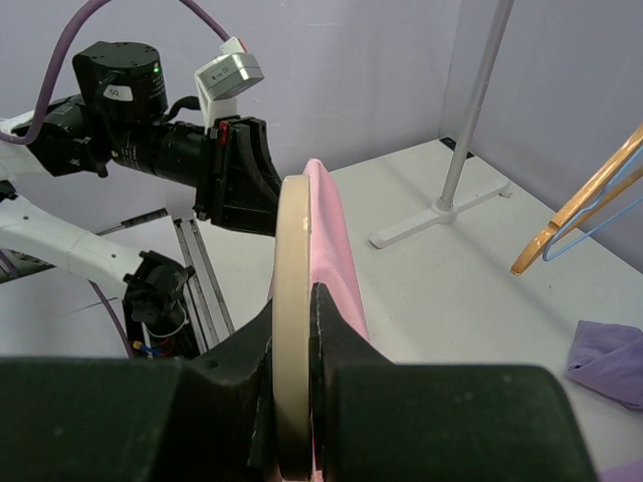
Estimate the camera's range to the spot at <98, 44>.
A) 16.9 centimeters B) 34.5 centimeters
B
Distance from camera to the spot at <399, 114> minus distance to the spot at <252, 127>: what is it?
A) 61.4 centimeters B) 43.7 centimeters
A
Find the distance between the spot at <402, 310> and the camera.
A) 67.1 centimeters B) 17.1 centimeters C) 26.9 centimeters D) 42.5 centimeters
A
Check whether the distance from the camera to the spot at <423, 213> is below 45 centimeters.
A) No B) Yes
A
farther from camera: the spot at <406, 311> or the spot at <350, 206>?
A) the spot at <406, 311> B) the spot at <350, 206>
B
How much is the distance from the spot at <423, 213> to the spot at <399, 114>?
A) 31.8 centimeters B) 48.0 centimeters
A
